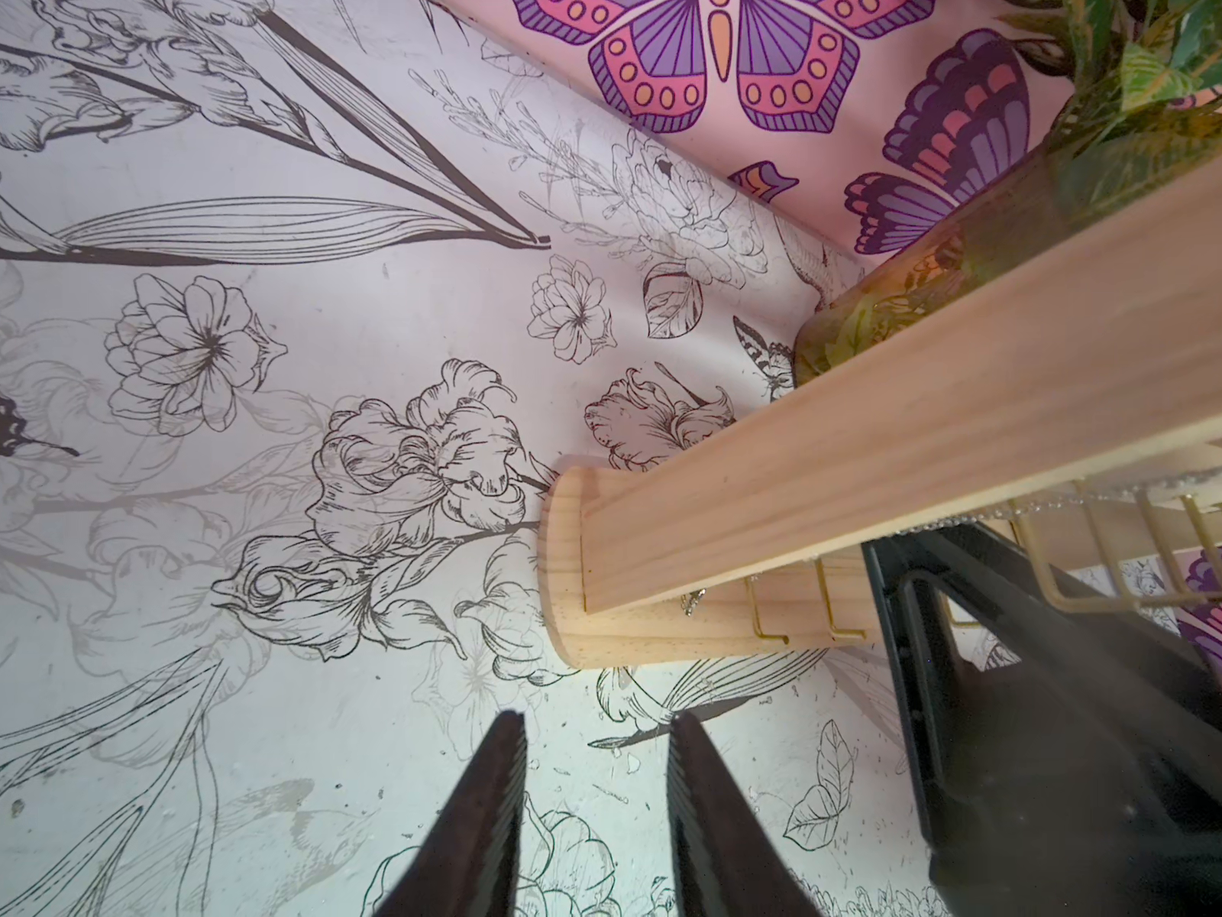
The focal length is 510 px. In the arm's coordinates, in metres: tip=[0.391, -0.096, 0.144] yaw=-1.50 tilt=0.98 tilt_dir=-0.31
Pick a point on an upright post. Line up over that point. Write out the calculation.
Upright post: at (924, 444)
Where the gripper would land: (440, 713)
Gap right in the picture ~ 0.059 m
Gap up in the picture ~ 0.054 m
Picture right, in the arm's axes = (cos(yaw), sin(yaw)) = (cos(-1.50), sin(-1.50)) = (0.071, -0.997)
Picture up, in the arm's axes = (-sin(yaw), cos(yaw)) = (0.997, 0.071)
Move = gap right * picture right + gap up * picture up = 0.059 * (0.071, -0.997) + 0.054 * (0.997, 0.071) = (0.058, -0.055) m
New position = tip + move = (0.391, -0.096) + (0.058, -0.055) = (0.449, -0.151) m
Distance to move = sqrt(0.058**2 + (-0.055)**2) = 0.080 m
Lined up before moving (within 0.02 m)? 0.080 >= 0.02, so no
